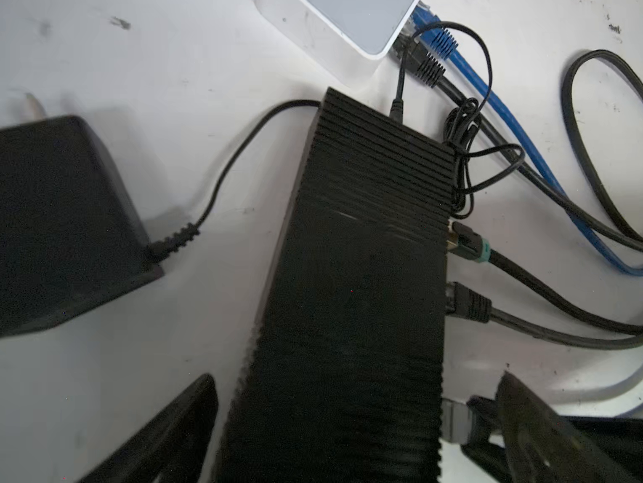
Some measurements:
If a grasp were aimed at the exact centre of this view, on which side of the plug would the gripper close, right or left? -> left
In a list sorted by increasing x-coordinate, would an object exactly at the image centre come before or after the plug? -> before
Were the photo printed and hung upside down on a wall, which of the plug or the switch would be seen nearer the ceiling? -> the plug
